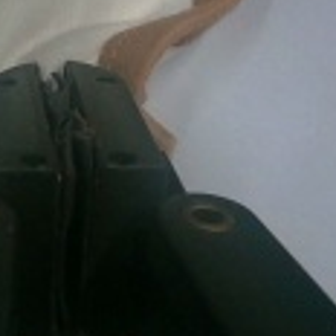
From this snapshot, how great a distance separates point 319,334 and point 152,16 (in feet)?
0.23

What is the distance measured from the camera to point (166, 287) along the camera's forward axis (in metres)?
0.07

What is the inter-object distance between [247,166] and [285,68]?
0.02 metres

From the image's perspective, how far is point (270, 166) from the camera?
11.5cm

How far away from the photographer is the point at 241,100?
11.8cm

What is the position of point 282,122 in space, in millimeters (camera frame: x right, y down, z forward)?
(19, -8, 118)

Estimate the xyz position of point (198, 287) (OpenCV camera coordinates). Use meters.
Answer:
(0.002, 0.012, 0.066)

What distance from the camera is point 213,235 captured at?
0.244ft

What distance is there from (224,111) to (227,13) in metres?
0.02

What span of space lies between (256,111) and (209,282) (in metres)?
0.06

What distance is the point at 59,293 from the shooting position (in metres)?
0.09

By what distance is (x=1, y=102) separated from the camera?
0.302 ft

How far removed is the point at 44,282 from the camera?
83 millimetres

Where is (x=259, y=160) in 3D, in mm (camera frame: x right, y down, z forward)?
(15, -2, 116)

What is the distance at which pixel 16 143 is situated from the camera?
8.3cm

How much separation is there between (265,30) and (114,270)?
0.199 ft

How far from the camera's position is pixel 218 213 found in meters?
0.08
